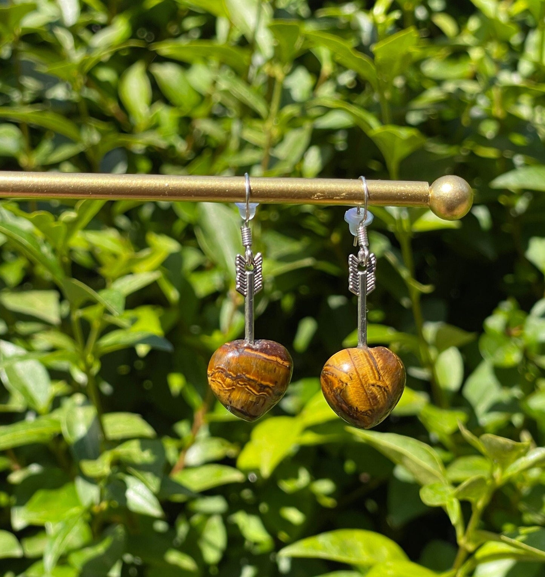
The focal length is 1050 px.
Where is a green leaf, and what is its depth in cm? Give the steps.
Position in the image: (347, 547)
Endpoints: (280, 550), (402, 551)
Span in pixels = √((402 - 280)² + (551 - 550)²) = 122 px
Physical span ≈ 3.1 cm
Distance from the camera = focal length × physical span / span in pixels = 1050 × 3.1 / 122 = 26.7 cm
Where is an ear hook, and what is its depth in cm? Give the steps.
Position in the image: (358, 215)
Endpoints: (353, 245), (364, 177)
Span in pixels = √((364 - 353)² + (245 - 177)²) = 69 px
Physical span ≈ 1.4 cm
Distance from the camera = focal length × physical span / span in pixels = 1050 × 1.4 / 69 = 21.3 cm
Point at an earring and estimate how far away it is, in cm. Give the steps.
Position in the image: (363, 365)
Endpoints: (361, 176), (363, 428)
Span in pixels = √((363 - 361)² + (428 - 176)²) = 252 px
Physical span ≈ 5.0 cm
Distance from the camera = focal length × physical span / span in pixels = 1050 × 5.0 / 252 = 20.8 cm
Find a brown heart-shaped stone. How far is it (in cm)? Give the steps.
Position in the image: (250, 376)
Endpoints: (212, 391), (291, 360)
Span in pixels = √((291 - 212)² + (391 - 360)²) = 85 px
Physical span ≈ 1.7 cm
Distance from the camera = focal length × physical span / span in pixels = 1050 × 1.7 / 85 = 21.0 cm
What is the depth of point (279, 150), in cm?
30.9
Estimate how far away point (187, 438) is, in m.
0.296
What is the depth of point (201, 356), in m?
0.303
